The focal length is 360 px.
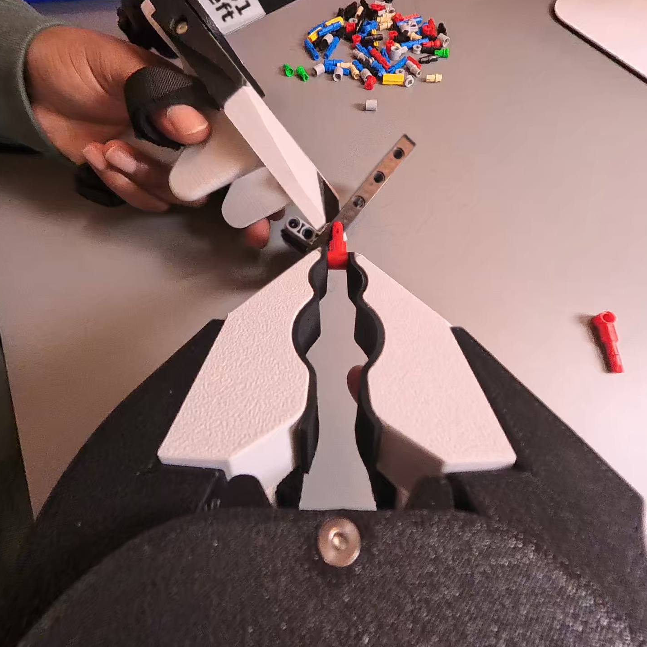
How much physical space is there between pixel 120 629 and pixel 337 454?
14.1 centimetres

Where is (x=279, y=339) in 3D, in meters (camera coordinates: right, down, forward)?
(-0.010, 0.003, 0.091)

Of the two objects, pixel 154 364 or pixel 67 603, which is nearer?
pixel 67 603

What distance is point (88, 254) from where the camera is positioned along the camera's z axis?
23.6 cm

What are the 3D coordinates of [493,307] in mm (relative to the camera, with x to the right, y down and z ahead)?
(96, -10, 200)

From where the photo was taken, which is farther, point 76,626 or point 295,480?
point 295,480

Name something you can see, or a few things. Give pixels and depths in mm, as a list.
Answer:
- red axle pin (335, 248): 145 mm
- spare pin (607, 341): 182 mm

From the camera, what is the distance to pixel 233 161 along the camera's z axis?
15.6 centimetres

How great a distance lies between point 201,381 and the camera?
8.1 centimetres

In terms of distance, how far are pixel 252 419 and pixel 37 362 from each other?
200 mm

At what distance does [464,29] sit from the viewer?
286mm

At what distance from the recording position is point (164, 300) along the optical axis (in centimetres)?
22.0

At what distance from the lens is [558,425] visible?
2.75 inches

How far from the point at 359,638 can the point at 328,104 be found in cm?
30.3

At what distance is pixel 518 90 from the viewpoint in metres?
0.256

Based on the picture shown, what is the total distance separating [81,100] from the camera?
19.1cm

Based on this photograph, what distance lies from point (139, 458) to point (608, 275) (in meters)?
0.242
